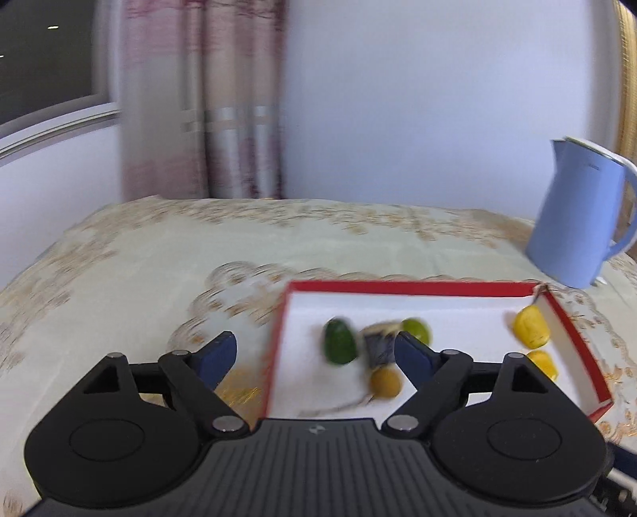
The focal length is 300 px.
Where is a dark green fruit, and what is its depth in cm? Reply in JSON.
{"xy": [339, 343], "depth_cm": 24.1}
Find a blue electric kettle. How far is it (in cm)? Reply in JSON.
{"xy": [569, 246], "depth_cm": 34.7}
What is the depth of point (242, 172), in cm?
92.5
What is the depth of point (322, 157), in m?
1.204
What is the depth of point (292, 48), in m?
0.999
